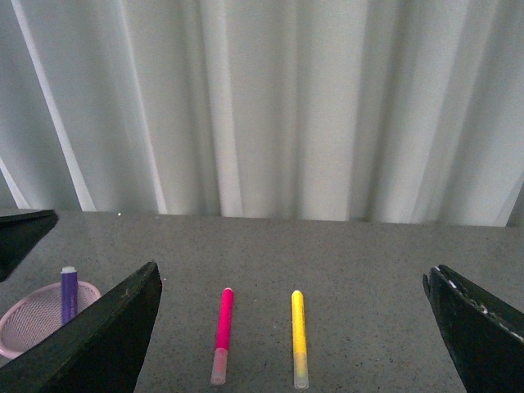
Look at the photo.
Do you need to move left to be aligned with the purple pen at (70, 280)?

Yep.

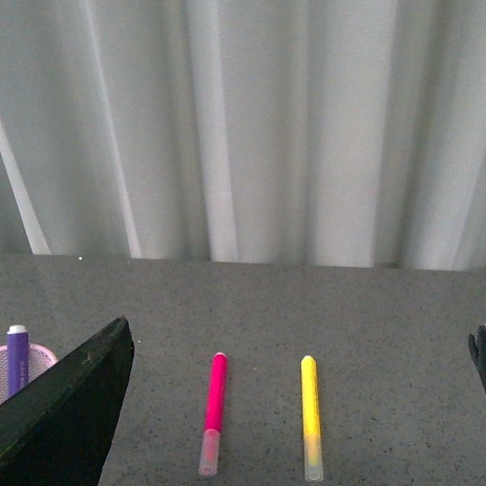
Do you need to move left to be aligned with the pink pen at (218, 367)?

Yep.

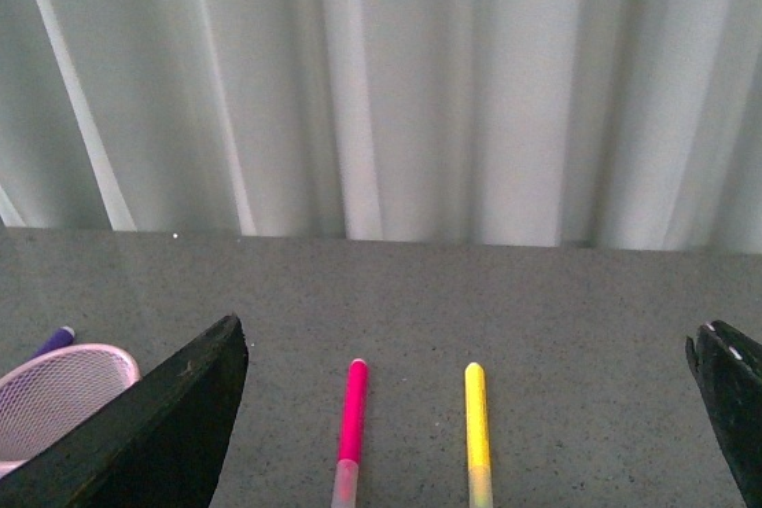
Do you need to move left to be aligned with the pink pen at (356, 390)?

Yep.

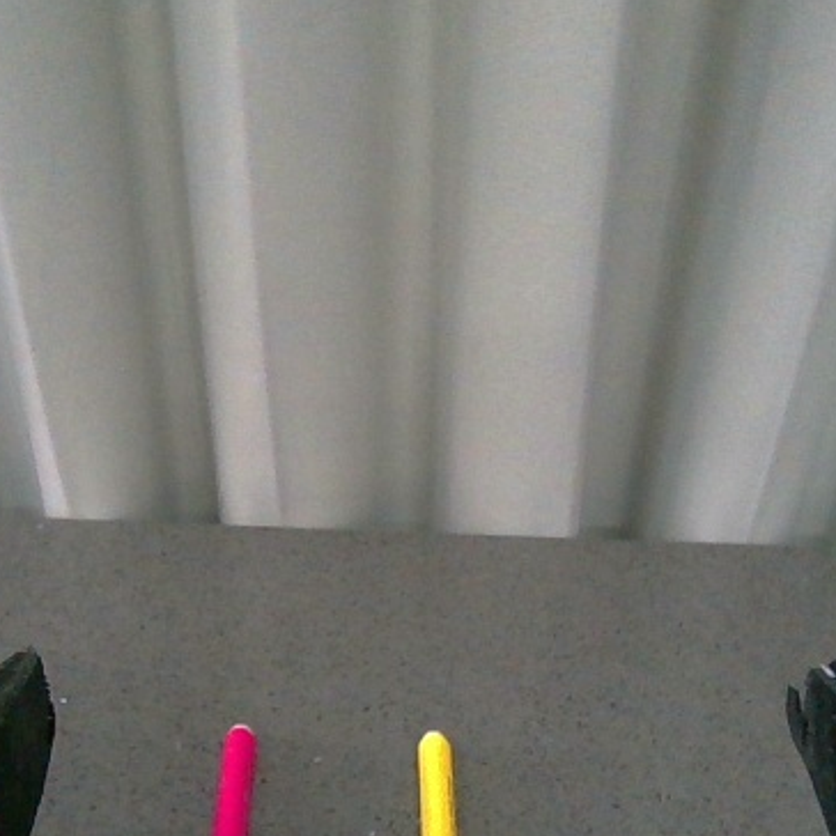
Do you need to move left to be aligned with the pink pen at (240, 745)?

Yep.

